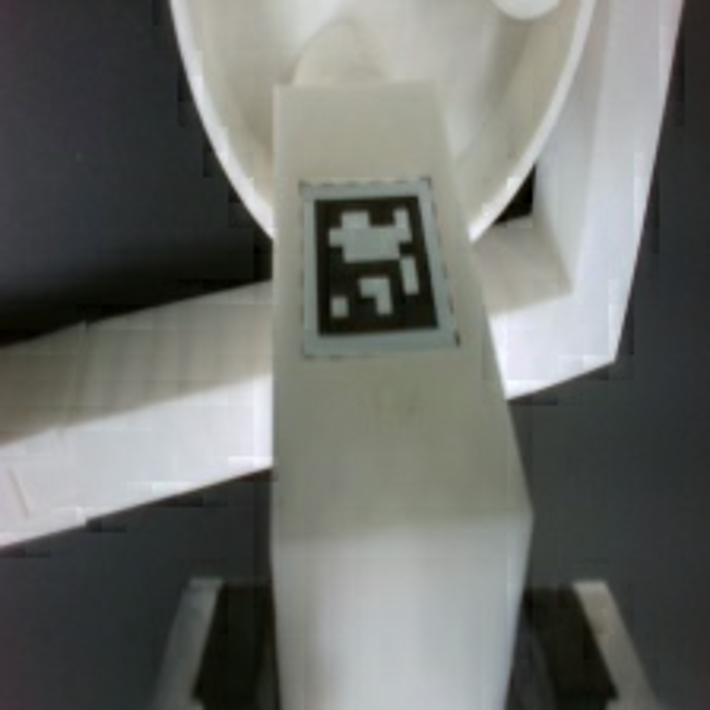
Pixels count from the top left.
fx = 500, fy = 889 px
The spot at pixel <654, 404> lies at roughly 22.4 centimetres from the camera.
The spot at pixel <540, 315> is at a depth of 15.6 centimetres.
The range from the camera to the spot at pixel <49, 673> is 21.4 centimetres.
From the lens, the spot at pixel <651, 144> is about 14.2 centimetres away.
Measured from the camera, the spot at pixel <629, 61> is 13.2 centimetres away.
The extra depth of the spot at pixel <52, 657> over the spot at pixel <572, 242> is 5.7 centimetres.
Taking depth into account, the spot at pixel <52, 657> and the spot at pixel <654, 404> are 26.8 centimetres apart.
